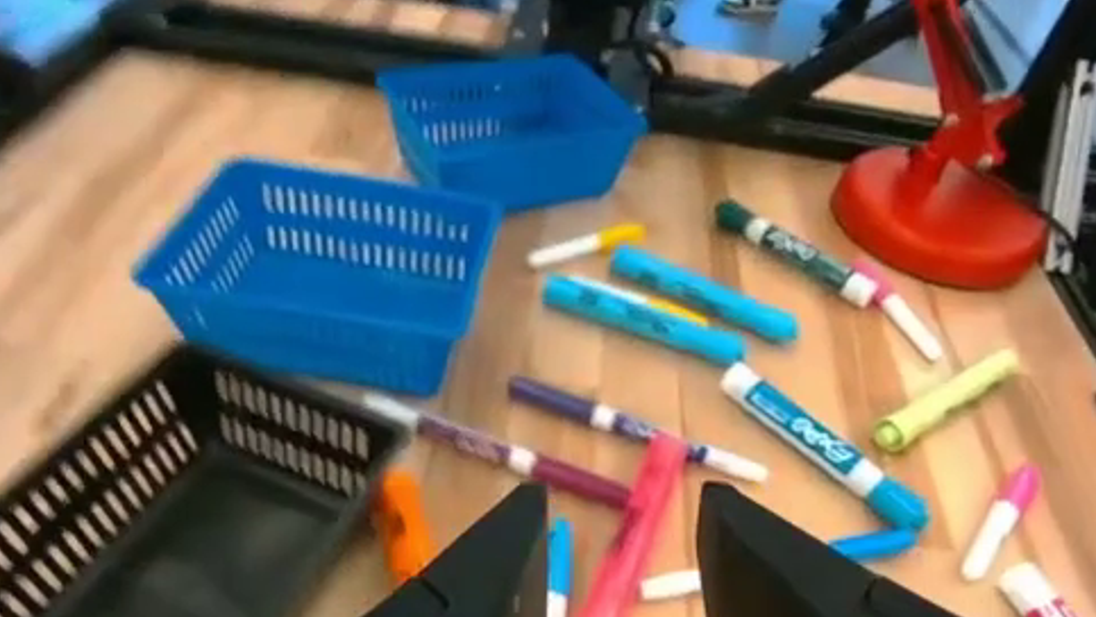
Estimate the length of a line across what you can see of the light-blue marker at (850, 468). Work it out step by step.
True size ≈ 12.1 cm
Opposite edges: (725, 372), (923, 524)
Apparent size = √((923 − 725)² + (524 − 372)²) = 250 px
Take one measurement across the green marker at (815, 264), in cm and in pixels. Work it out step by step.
True size ≈ 12.0 cm
Opposite edges: (718, 209), (872, 297)
Apparent size = √((872 − 718)² + (297 − 209)²) = 177 px
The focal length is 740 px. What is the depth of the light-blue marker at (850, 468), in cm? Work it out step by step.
Depth = focal length × true size ÷ apparent size = 740 × 12.1 ÷ 250 = 35.8 cm
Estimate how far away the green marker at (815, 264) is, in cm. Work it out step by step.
Depth = focal length × true size ÷ apparent size = 740 × 12.0 ÷ 177 = 50.2 cm
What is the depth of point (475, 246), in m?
0.407
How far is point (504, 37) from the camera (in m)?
0.664
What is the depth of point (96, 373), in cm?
36.2
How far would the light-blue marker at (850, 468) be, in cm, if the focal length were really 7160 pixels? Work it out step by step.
Depth = focal length × true size ÷ apparent size = 7160 × 12.1 ÷ 250 = 346.5 cm
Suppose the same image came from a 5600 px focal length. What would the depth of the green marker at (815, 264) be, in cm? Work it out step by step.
Depth = focal length × true size ÷ apparent size = 5600 × 12.0 ÷ 177 = 379.7 cm
